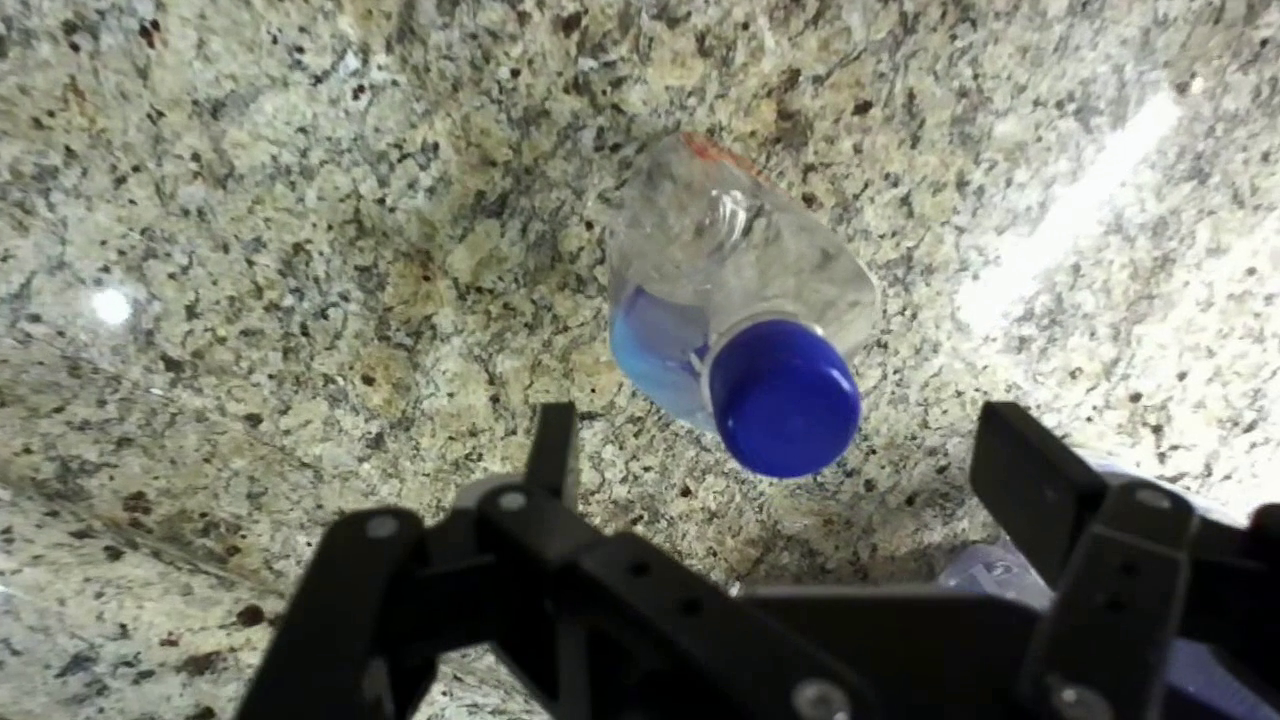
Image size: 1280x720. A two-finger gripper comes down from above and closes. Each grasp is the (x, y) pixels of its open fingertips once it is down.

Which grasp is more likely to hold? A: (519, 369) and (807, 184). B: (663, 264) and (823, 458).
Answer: B

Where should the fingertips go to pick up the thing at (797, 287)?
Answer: [[611, 429], [907, 281]]

